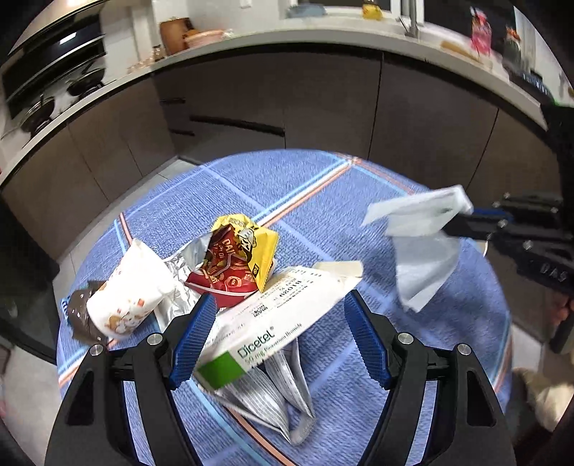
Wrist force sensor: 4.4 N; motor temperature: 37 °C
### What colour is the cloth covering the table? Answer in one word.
Blue

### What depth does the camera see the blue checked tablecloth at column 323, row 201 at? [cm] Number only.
25.8

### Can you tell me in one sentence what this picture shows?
A robot gripper reaches over a table with crumpled wrappers, a cup and other litter on it, in a kitchen.

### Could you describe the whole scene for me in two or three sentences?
A cloth-covered table in a kitchen holds a pile of litter, including a cup lying on its side, a shiny red and yellow wrapper and a white and green packet. Dark cabinets with a pale countertop curve around behind it. Black gripper fingers come in from the bottom, and another black robotic arm on the right holds a crumpled white piece of material.

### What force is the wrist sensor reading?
4.4 N

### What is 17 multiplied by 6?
It's 102

